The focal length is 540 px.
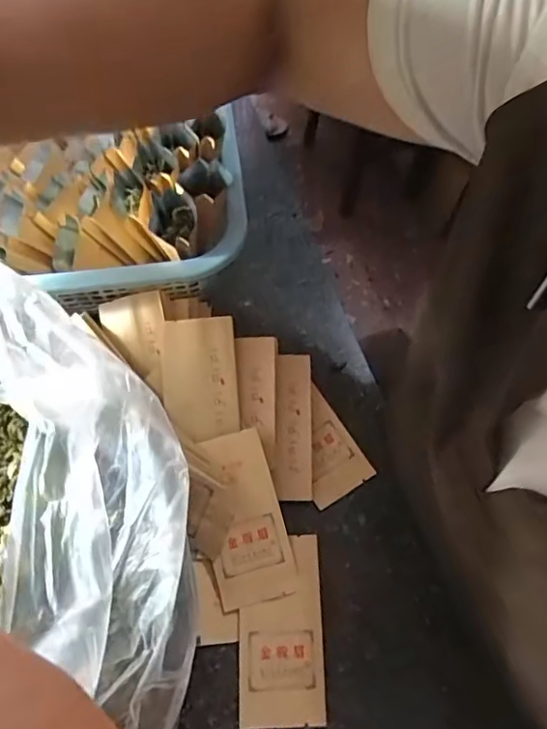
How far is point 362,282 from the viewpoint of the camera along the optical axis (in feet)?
4.713

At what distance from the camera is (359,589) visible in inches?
14.11

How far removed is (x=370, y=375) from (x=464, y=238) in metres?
0.193

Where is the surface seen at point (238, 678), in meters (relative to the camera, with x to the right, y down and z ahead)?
(-0.022, 0.194, 0.332)

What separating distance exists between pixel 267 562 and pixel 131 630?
123mm

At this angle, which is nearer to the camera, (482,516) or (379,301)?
(482,516)

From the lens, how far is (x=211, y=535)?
356mm

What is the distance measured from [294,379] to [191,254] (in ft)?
0.387

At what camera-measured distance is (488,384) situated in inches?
10.74

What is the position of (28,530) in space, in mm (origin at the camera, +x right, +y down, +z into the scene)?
(-100, 68, 222)

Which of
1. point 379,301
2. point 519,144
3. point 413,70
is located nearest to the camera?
point 519,144

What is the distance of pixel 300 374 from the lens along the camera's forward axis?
1.338ft

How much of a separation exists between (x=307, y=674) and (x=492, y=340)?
0.233 metres

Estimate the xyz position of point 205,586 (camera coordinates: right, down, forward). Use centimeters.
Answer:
(-4.5, 14.7, 35.7)

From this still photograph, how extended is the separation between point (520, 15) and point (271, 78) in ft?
0.462

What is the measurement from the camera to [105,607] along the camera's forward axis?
0.225 metres

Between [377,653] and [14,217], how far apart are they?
39.2 cm

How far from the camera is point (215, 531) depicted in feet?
1.155

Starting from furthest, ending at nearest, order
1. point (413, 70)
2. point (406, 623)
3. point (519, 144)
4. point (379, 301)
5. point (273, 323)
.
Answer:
point (379, 301), point (273, 323), point (406, 623), point (413, 70), point (519, 144)

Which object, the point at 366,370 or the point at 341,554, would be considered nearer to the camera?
the point at 341,554

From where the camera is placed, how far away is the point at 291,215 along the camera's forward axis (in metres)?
0.529

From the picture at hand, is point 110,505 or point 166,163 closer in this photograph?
point 110,505

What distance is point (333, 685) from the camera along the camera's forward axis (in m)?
0.332
